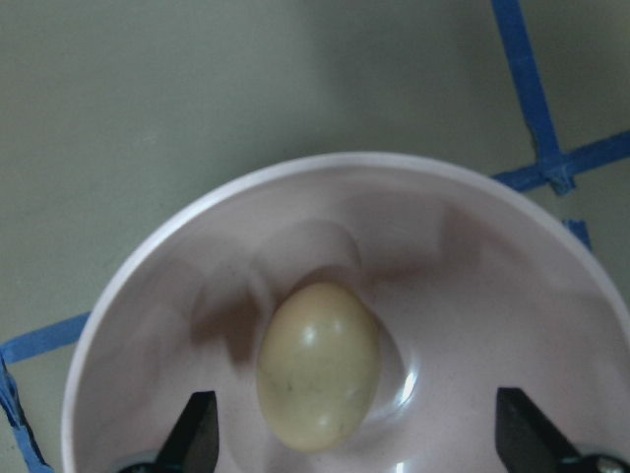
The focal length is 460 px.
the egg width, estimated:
0.042 metres
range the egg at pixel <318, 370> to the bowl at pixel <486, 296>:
0.067 metres
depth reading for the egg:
0.148 metres
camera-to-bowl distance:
0.166 metres
